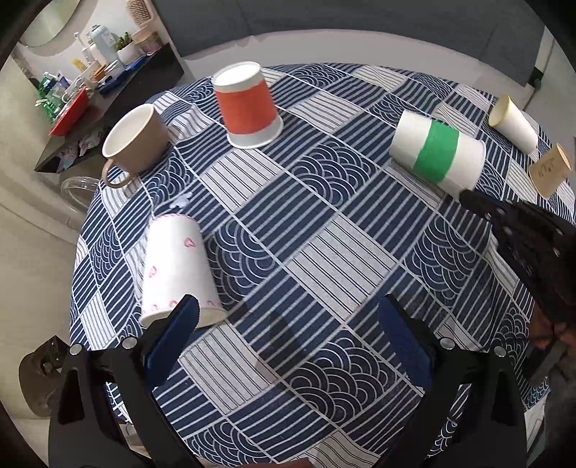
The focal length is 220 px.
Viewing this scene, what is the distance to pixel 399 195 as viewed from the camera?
205 mm

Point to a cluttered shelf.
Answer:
(90, 97)

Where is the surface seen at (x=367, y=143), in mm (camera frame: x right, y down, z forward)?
(94, -107, 232)

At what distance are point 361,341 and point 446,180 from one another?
0.165 m

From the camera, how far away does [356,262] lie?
0.190 m

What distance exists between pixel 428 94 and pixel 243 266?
1.241 feet

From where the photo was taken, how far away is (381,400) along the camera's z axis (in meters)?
0.141

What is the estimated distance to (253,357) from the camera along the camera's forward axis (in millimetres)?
172

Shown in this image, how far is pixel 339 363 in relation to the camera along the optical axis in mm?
161

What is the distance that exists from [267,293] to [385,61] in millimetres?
668

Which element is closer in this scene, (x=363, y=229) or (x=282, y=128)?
(x=363, y=229)

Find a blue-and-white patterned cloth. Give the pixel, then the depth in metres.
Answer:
(306, 223), 0.209 metres

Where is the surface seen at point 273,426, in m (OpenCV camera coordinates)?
(-0.013, 0.172, 0.144)

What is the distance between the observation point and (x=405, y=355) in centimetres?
7.6

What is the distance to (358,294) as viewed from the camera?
0.180m

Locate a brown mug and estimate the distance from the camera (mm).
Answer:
(135, 144), 217 mm

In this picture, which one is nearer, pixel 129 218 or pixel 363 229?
pixel 363 229

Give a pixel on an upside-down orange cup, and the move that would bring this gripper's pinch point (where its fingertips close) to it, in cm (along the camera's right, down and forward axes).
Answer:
[248, 106], offset (-4.0, -16.9, 7.2)

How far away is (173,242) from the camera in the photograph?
163mm

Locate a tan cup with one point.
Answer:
(551, 169)

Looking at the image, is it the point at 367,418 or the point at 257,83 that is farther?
the point at 257,83

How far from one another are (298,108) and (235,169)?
123 mm
